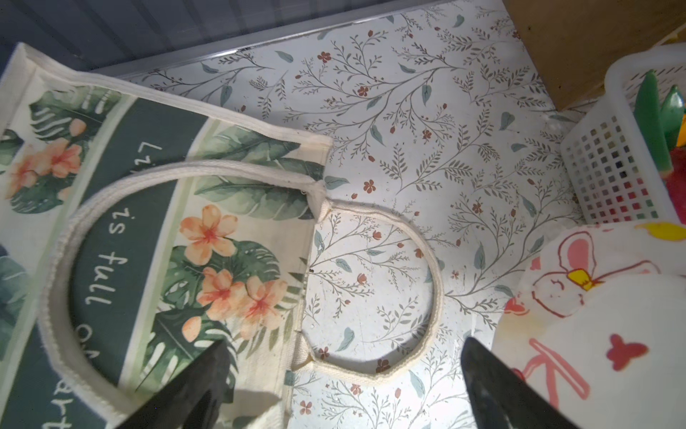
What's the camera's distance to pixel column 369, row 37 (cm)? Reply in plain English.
I'd say 36.1 cm.
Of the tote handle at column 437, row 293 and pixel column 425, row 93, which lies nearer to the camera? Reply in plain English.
Pretty sure it's the tote handle at column 437, row 293.
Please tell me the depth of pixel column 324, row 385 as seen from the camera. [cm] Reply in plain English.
Its depth is about 26.6 cm.
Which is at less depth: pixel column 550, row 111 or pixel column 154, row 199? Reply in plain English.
Pixel column 154, row 199 is closer.
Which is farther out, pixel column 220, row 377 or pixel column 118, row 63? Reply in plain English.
That would be pixel column 118, row 63.
